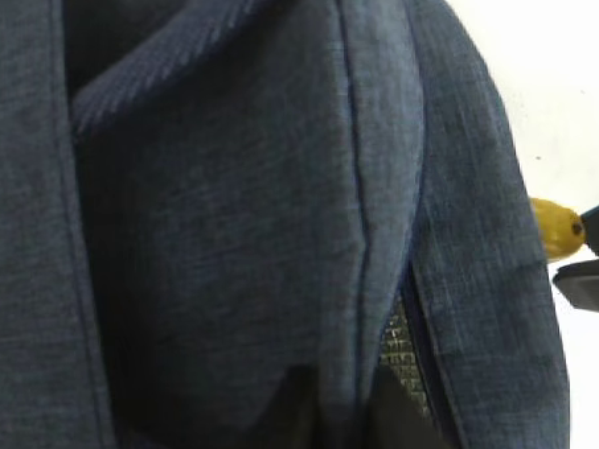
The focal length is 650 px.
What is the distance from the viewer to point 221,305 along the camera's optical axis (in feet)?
0.406

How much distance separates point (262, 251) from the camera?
0.393 ft

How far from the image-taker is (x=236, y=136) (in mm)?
122

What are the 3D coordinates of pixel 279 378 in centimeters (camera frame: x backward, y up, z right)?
(-11.9, -2.8, -0.4)

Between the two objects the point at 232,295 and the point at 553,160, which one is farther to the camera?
the point at 553,160

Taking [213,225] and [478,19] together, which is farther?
[478,19]

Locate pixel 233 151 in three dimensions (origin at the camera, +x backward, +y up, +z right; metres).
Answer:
(-0.122, 0.014, -0.012)

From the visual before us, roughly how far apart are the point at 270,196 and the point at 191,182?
0.018 m

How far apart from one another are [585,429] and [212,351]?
0.322 metres

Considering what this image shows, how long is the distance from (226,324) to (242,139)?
3.5 cm

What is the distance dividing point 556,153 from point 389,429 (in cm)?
34.8

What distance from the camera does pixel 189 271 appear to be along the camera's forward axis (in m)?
0.126

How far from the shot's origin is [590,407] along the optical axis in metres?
0.378

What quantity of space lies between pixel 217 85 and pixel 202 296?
0.131 feet

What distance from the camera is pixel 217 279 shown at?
0.124 meters

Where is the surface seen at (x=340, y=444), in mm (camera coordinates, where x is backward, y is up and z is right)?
(-99, -34, 6)

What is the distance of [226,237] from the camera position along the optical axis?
12.3 centimetres

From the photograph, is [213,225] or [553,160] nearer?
[213,225]

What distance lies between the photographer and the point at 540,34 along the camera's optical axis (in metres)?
0.410

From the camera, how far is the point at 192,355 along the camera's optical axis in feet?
0.417
